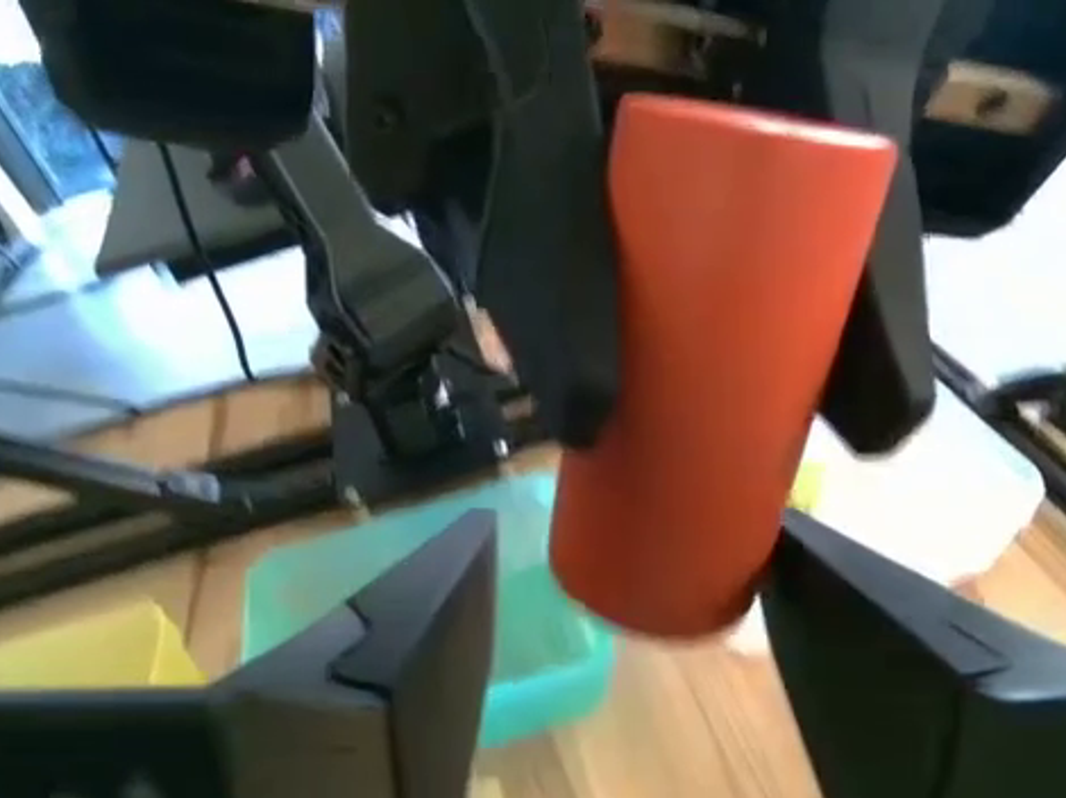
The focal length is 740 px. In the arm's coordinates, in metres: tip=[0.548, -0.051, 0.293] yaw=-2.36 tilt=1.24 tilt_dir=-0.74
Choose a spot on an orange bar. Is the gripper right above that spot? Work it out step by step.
Orange bar: pixel (747, 191)
Spot straight below the gripper: (632, 534)
Error right in the image ~ 0.015 m
Error up in the image ~ -0.006 m, ignoring height (the point only appears above the landing spot because of the viewpoint)
Image right, in the arm's axes = (cos(yaw), sin(yaw)) = (cos(-2.36), sin(-2.36)) = (-0.710, -0.704)
Image up, in the arm's axes = (-sin(yaw), cos(yaw)) = (0.704, -0.710)
Move = error right * image right + error up * image up = 0.015 * (-0.710, -0.704) + (-0.006) * (0.704, -0.710) = (-0.015, -0.006) m
Target = tip + move = (0.548, -0.051) + (-0.015, -0.006) = (0.533, -0.057) m
Length of the move = sqrt((-0.015)**2 + (-0.006)**2) = 0.016 m
Lined up (within 0.02 m)? 0.016 < 0.02, so yes
